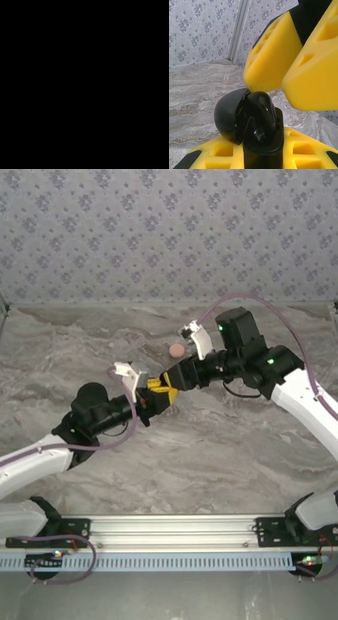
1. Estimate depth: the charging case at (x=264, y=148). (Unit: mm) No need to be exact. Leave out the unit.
63
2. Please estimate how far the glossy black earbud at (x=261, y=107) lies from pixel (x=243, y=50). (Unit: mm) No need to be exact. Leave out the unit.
799
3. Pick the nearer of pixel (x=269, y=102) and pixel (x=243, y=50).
pixel (x=269, y=102)
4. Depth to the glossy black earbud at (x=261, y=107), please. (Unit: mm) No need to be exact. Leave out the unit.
72
